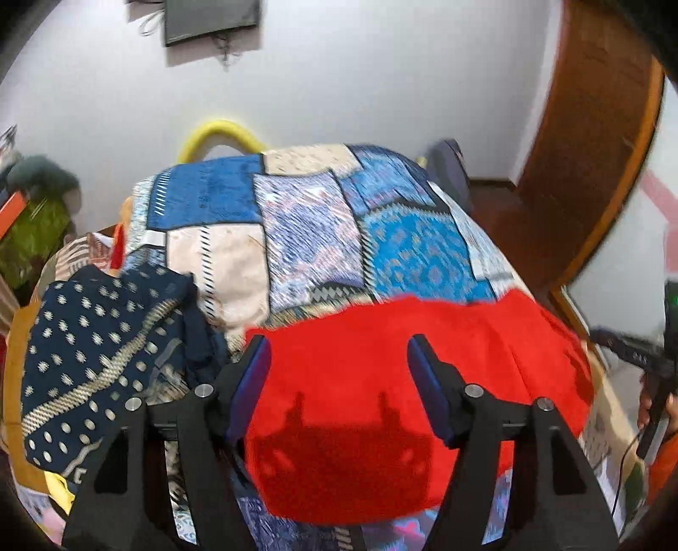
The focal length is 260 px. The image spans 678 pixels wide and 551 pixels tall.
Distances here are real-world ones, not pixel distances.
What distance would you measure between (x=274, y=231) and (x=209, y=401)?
1.249 feet

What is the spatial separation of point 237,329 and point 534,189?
213.0cm

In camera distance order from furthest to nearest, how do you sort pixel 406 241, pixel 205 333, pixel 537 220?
pixel 537 220 > pixel 406 241 > pixel 205 333

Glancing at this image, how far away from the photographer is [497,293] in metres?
0.423

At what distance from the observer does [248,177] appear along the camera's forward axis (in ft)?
1.494

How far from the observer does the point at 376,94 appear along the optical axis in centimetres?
102.4

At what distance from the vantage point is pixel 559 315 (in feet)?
3.066

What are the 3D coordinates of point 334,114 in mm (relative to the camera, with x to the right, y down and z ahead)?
(-14, -752, 1061)

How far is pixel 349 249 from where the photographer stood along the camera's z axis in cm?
39.1

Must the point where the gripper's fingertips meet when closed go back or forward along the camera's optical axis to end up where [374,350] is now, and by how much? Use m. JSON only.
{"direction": "forward", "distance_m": 0.117}

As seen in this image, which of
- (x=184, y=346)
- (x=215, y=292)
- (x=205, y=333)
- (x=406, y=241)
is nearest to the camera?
(x=184, y=346)

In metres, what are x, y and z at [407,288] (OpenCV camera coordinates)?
(0.106, 0.021, 0.387)

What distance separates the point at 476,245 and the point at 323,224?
1.005 ft

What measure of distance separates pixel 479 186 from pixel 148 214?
2.005m

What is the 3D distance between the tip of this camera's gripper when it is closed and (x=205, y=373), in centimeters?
12.8

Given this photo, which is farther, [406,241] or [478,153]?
[478,153]

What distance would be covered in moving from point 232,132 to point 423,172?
0.850m

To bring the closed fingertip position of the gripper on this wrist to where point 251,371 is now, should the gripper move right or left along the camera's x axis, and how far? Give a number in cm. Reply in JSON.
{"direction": "left", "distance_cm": 3.2}

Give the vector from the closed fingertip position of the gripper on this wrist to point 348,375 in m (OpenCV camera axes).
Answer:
(0.010, 0.058, 0.095)

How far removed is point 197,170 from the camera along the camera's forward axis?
1.341 ft

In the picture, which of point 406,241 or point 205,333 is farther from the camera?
point 406,241

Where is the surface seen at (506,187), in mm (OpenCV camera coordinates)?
(1388, -717, 1727)

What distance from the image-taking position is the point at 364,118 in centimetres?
111.2

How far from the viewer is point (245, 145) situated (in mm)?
1023

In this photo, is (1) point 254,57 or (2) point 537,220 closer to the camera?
(1) point 254,57

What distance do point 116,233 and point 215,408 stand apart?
18.42 inches

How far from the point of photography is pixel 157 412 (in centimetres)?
6.1
